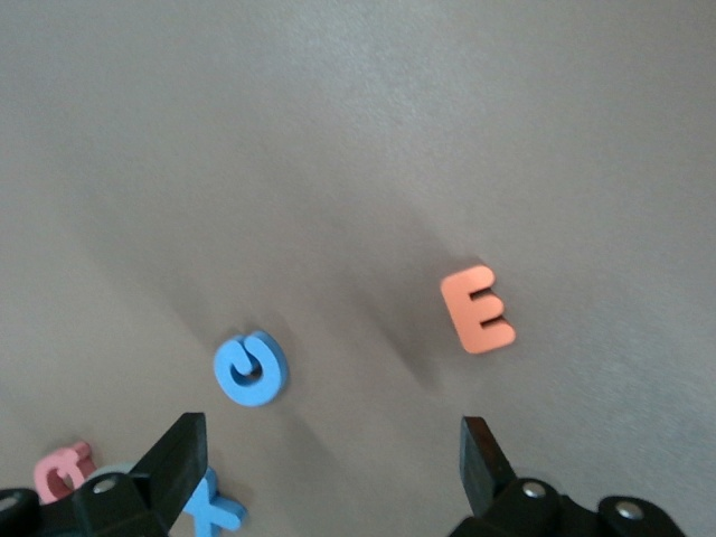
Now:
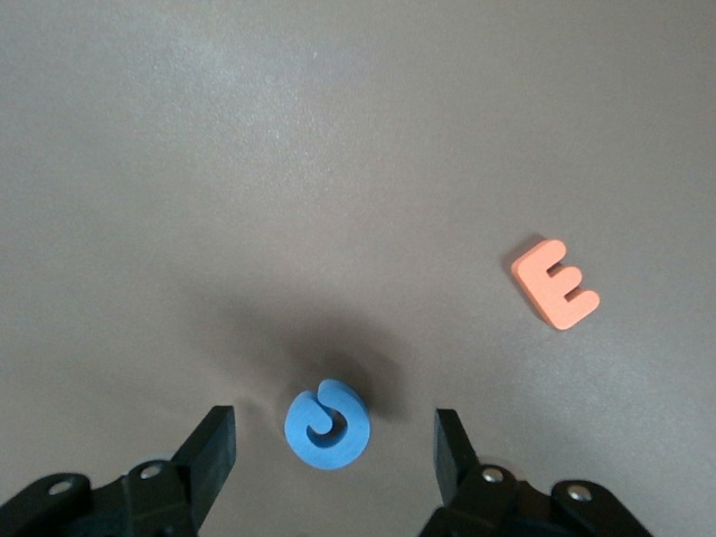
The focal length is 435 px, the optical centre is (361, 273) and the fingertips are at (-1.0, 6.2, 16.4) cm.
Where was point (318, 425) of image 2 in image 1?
[240, 366]
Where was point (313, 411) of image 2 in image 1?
[239, 353]
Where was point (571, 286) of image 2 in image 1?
[489, 315]
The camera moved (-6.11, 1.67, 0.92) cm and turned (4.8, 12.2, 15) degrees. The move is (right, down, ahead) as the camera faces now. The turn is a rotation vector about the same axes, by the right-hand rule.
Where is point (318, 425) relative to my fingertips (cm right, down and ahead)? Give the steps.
In image 1: (240, 366)
Lens distortion: small
With the camera's turn undone = (240, 366) rotated by (-4.8, -12.2, -15) degrees = (166, 459)
Parallax in x = 166 − 318 = -152 px
Pixels from centre = 166 − 361 = -195 px
Depth = (focal length × move right − pixels from centre × move ahead) ÷ parallax = (435 × (-6.11) − (-195) × 0.92) ÷ (-152) = (-2657.85 − (-179.4)) ÷ (-152) = -2478.45 ÷ (-152) = 16.3 cm
Right of the camera = (x − centre x) × depth ÷ focal length = (318 − 361) × 16.3 ÷ 435 = -1.6 cm
Down from the camera = (y − centre y) × depth ÷ focal length = (425 − 273) × 16.3 ÷ 435 = 5.7 cm
Offset = (right, down, depth) − fingertips = (-1.6, 5.7, 16.3) − (-1.0, 6.2, 16.4) = (-0.6, -0.5, -0.1) cm
Between the fingers? yes
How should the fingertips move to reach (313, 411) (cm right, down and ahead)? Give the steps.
In image 1: (239, 353)
Lens distortion: small
With the camera's turn undone = (239, 353) rotated by (-4.8, -12.2, -15) degrees = (162, 445)
Parallax in x = 162 − 313 = -151 px
Pixels from centre = 162 − 361 = -199 px
Depth = (focal length × move right − pixels from centre × move ahead) ÷ parallax = (435 × (-6.11) − (-199) × 0.92) ÷ (-151) = (-2657.85 − (-183.08)) ÷ (-151) = -2474.77 ÷ (-151) = 16.4 cm
Right of the camera = (x − centre x) × depth ÷ focal length = (313 − 361) × 16.4 ÷ 435 = -1.8 cm
Down from the camera = (y − centre y) × depth ÷ focal length = (411 − 273) × 16.4 ÷ 435 = 5.2 cm
Offset = (right, down, depth) − fingertips = (-1.8, 5.2, 16.4) − (-1.0, 6.2, 16.4) = (-0.8, -1.0, 0.0) cm
Between the fingers? maybe
